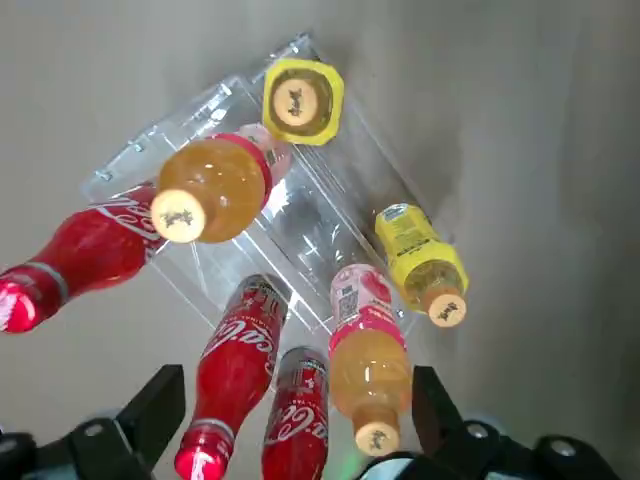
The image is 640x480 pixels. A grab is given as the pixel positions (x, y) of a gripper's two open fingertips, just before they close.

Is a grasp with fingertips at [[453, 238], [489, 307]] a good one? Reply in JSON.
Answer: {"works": false, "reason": "slips"}

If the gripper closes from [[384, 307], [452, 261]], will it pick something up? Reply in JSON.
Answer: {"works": false, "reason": "blocked"}

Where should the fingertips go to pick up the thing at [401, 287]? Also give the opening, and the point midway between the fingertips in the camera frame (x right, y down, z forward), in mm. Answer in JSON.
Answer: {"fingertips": [[399, 309], [469, 265]], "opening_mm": 68, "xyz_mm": [93, 35, 322]}

